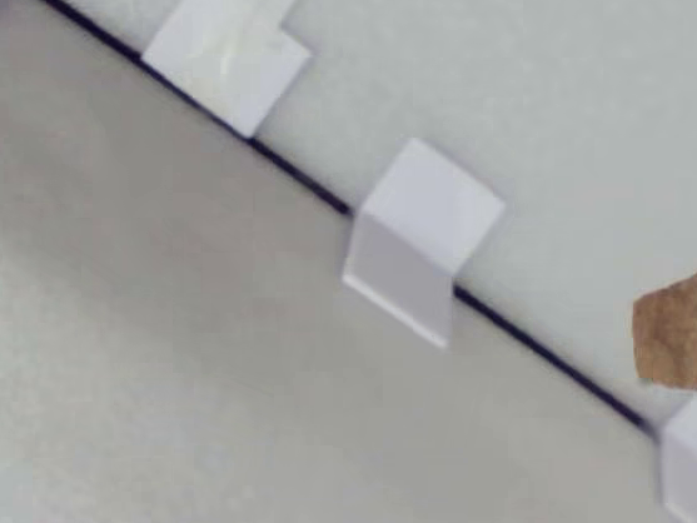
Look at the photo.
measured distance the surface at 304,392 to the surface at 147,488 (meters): 0.096
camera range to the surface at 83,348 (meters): 0.397
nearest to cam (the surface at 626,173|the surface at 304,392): surface at 304,392
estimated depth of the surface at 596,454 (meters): 0.551
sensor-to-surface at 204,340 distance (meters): 0.432
